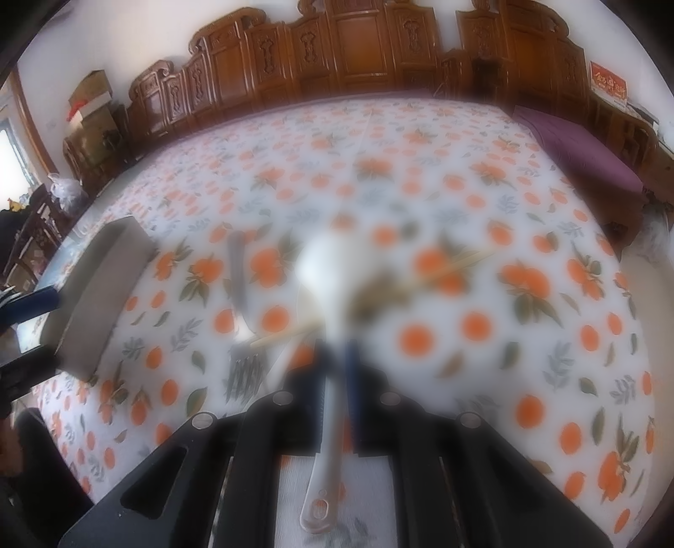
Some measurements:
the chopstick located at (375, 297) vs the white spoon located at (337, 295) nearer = white spoon
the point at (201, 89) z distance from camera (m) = 1.050
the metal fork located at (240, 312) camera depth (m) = 0.190
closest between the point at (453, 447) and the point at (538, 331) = point at (453, 447)
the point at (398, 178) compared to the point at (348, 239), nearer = point at (348, 239)
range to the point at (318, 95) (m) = 1.001
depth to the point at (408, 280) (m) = 0.181
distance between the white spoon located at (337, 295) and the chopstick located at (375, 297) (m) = 0.042
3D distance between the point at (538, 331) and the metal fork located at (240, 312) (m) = 0.219
